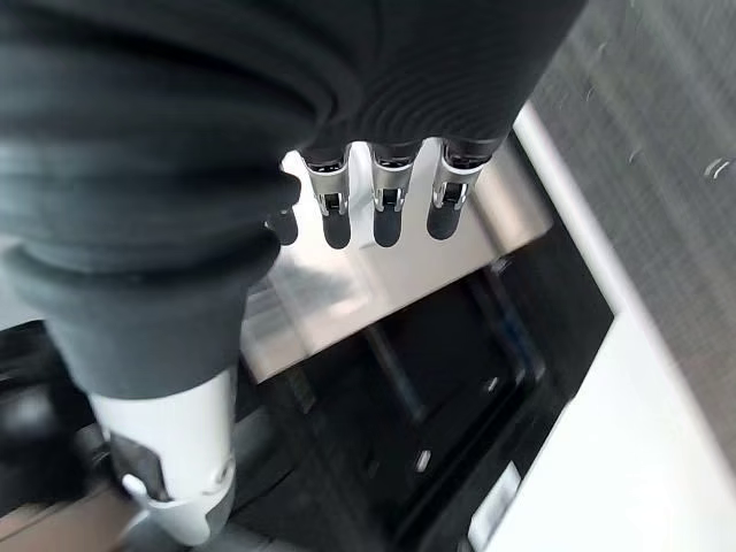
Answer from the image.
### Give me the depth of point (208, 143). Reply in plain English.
Point (208, 143) has a depth from the camera of 1.8 in.

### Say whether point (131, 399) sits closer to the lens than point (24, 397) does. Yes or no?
Yes

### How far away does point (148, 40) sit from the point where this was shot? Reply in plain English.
Point (148, 40) sits 1.5 in from the camera.

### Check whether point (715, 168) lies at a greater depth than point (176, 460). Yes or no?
Yes

